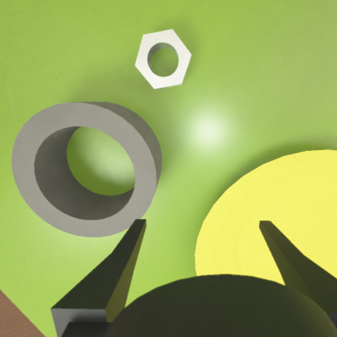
what depth is the spot at pixel 24,58 at
[cm] No need to be exact. -> 20 cm
From this vantage point, how far off is the nut @ 158,43, in cm? No need to be exact. -> 17 cm
Judging from the image, how far is the plate @ 318,217 from the spot at pixel 293,165, in cm? No need to be exact. -> 7 cm
Camera distance of the spot at pixel 293,165, in cm? No need to be exact. -> 19 cm
depth from camera for the plate @ 318,217
[cm] No need to be exact. -> 22 cm
